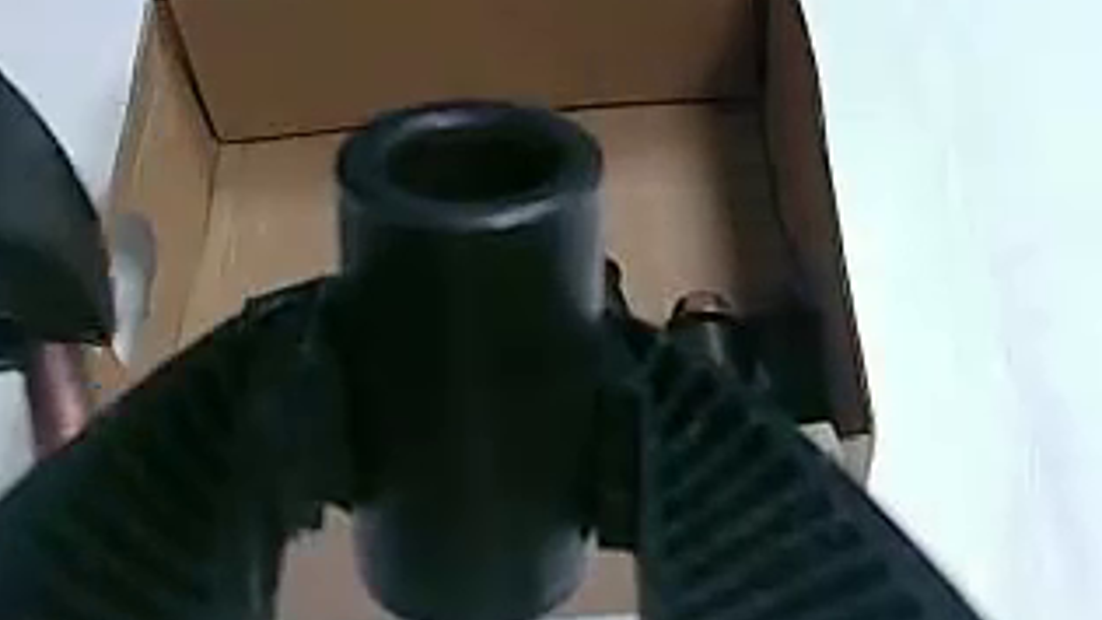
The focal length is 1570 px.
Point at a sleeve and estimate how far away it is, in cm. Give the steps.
Position in the image: (467, 288)
Edges: (350, 381), (615, 350)
Apparent size = sqrt((615 - 350)^2 + (381 - 350)^2) = 267 px
True size: about 2.3 cm
Depth = focal length * true size / apparent size = 1570 * 2.3 / 267 = 13.5 cm
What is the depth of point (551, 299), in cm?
12.7
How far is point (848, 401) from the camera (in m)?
0.374
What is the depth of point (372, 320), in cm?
12.8
